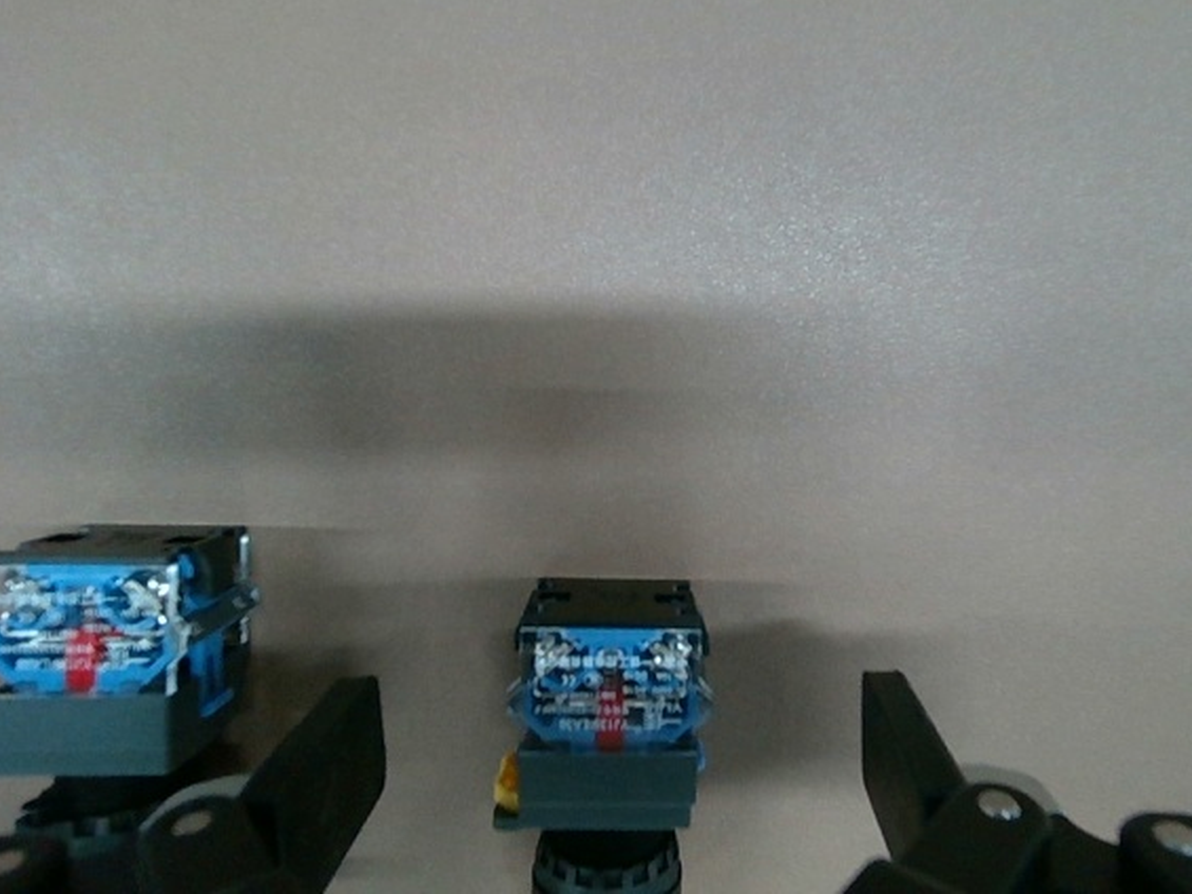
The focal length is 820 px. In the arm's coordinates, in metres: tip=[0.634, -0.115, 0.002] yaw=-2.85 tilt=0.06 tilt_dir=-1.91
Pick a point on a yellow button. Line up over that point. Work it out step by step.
Yellow button: pixel (507, 785)
Going straight down, the gripper lands at: (622, 688)
Error right in the picture ~ -0.022 m
Error up in the picture ~ -0.013 m
Picture right, in the arm's axes = (cos(yaw), sin(yaw)) = (cos(-2.85), sin(-2.85)) = (-0.958, -0.287)
Picture up, in the arm's axes = (-sin(yaw), cos(yaw)) = (0.287, -0.958)
Move = error right * picture right + error up * picture up = -0.022 * (-0.958, -0.287) + (-0.013) * (0.287, -0.958) = (0.017, 0.019) m
Target = tip + move = (0.634, -0.115) + (0.017, 0.019) = (0.651, -0.096) m
Distance to move = sqrt(0.017**2 + 0.019**2) = 0.025 m
Lined up before the move (within 0.02 m)? 0.025 >= 0.02, so no
